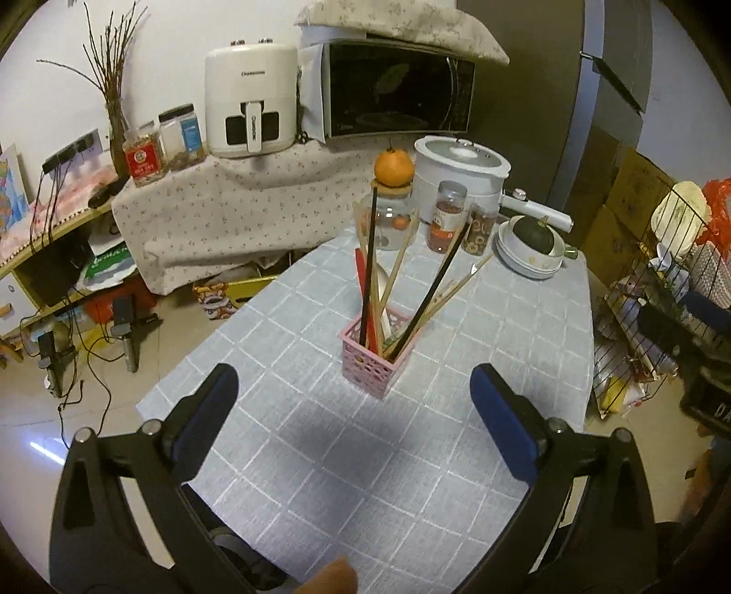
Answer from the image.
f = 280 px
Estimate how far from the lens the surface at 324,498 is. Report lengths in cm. 26.1 centimetres
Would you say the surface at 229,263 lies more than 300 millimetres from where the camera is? yes
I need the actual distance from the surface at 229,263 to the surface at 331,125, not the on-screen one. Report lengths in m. 0.446 metres
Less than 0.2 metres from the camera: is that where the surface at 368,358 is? no
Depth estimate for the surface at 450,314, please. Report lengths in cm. 46.3 centimetres
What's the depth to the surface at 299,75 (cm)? 57.2 centimetres
